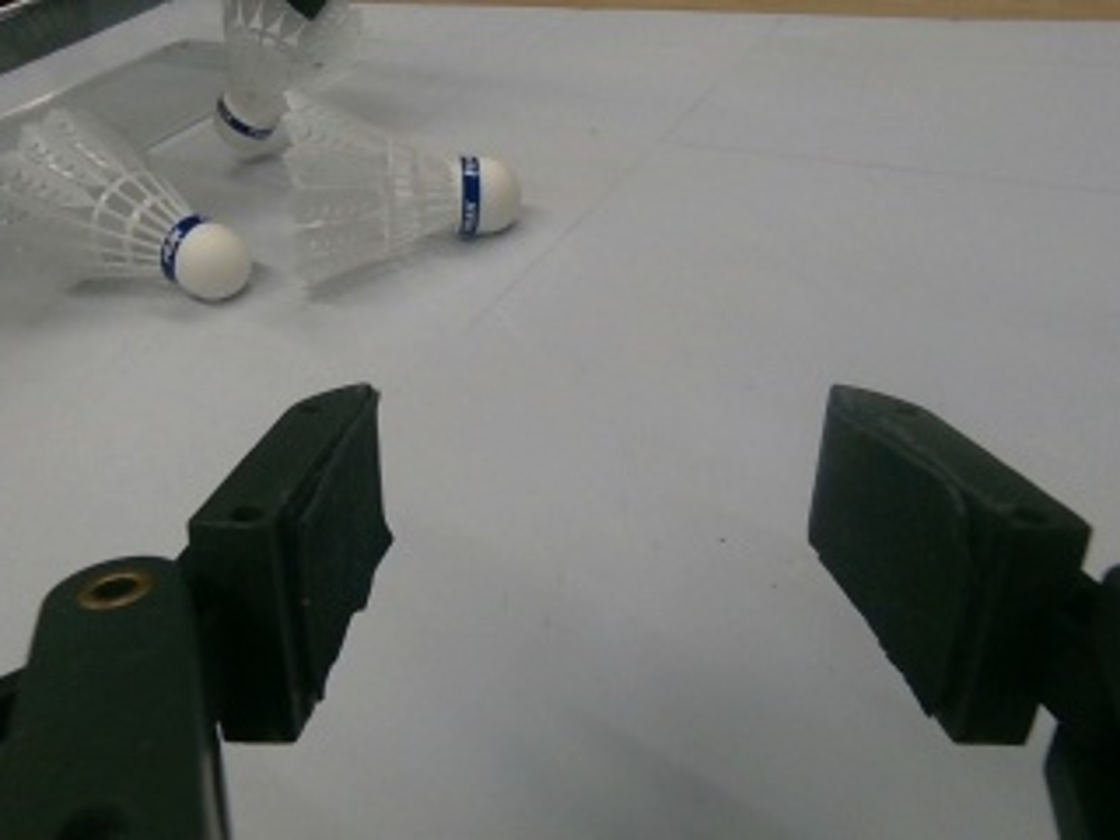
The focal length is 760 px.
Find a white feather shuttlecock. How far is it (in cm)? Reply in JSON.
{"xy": [383, 197], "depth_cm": 24.3}
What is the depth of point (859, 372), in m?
0.195
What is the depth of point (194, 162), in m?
0.361
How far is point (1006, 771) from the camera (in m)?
0.123
